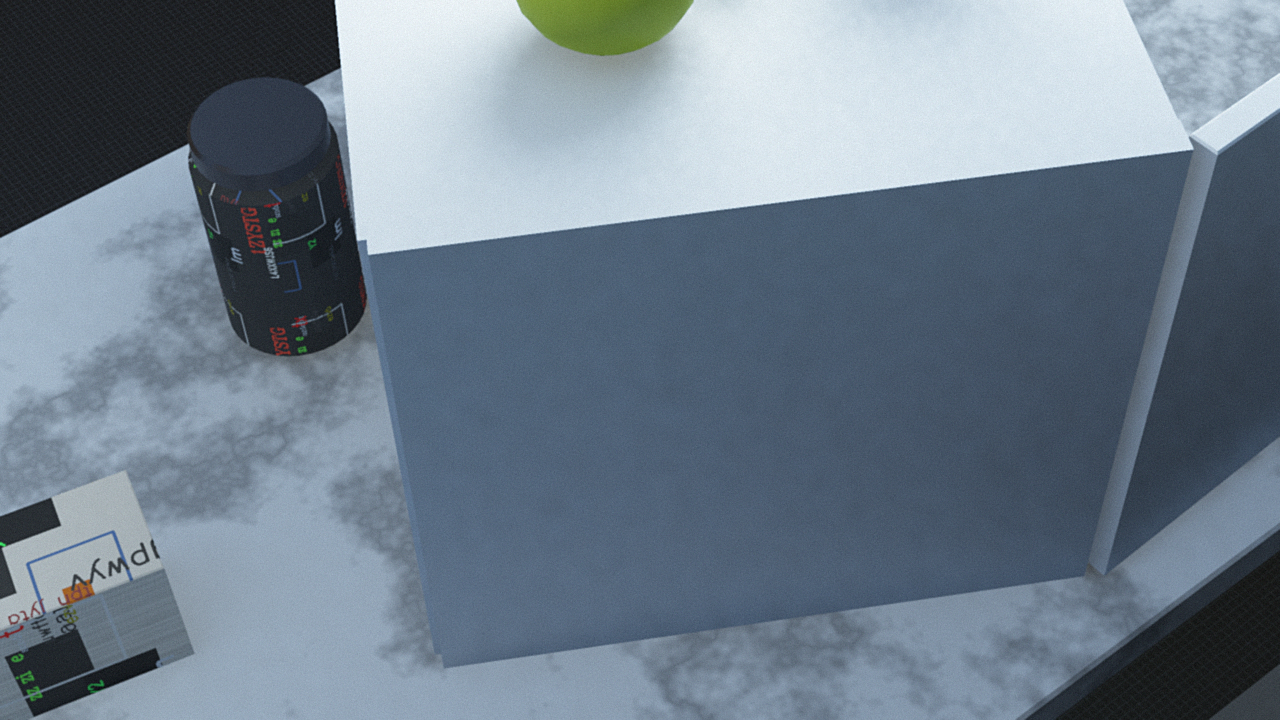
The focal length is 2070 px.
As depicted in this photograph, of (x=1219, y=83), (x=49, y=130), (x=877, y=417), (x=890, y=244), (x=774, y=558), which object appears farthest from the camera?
(x=49, y=130)

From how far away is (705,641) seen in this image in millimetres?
989

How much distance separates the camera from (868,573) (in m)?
0.976

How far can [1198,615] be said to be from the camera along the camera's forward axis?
209.5 centimetres

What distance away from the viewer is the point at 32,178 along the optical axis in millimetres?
2531

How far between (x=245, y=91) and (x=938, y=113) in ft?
1.288

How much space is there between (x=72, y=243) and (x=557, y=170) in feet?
1.563

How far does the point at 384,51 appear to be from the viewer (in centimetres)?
83.1

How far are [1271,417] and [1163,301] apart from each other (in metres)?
0.203

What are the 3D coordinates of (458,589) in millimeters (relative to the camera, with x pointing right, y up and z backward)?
(-82, -104, -934)

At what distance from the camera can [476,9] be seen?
0.846 m

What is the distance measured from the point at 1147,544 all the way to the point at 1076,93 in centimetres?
29.9

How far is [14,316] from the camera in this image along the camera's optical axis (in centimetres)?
113.1

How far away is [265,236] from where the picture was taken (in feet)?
3.376

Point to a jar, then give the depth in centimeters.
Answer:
(277, 215), 101.9 centimeters

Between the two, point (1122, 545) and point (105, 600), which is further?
point (1122, 545)

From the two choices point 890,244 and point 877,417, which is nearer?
point 890,244

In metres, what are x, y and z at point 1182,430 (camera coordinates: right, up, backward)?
(0.249, -0.032, -0.950)
